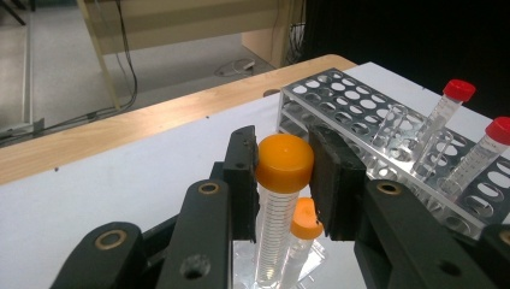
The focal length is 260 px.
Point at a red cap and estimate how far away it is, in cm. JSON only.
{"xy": [460, 89], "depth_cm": 22.6}
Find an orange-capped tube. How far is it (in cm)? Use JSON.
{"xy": [285, 153], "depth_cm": 10.0}
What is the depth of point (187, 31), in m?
1.443
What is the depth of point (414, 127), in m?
0.281
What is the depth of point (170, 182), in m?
0.302
